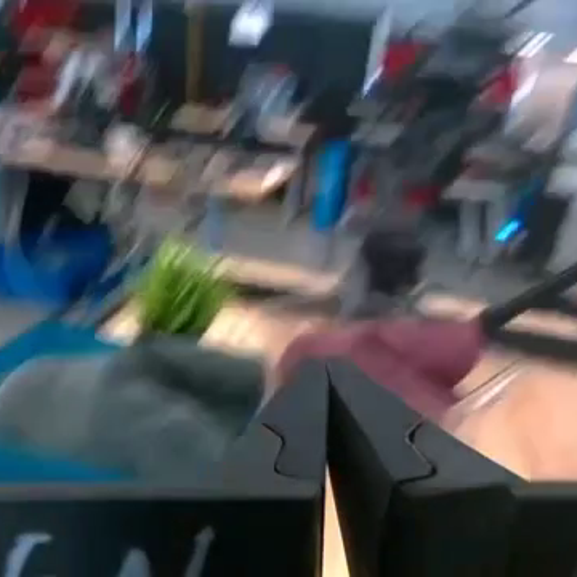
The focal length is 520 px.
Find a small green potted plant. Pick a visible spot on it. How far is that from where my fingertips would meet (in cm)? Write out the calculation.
Where the fingertips would meet: pixel (326, 385), depth: about 11.0 cm
Small green potted plant: pixel (183, 294), depth: about 52.0 cm
Forward = object depth - fingertip depth = 52.0 - 11.0 = 41.0 cm
Right of the fingertips: about -10.5 cm
Down from the fingertips: about -1.9 cm
Distance = sqrt(forward^2 + right^2 + down^2) = sqrt(41.0^2 + (-10.5)^2 + (-1.9)^2) = 42.4 cm
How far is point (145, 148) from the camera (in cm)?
256.2
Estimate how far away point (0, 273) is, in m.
2.783
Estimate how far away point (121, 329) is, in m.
0.695
